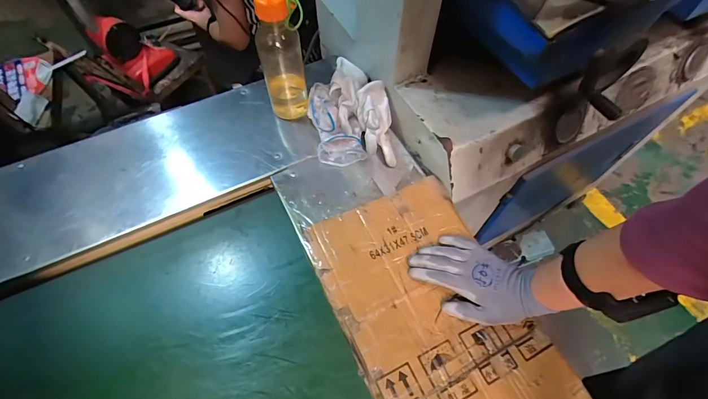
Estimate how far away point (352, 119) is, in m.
0.575
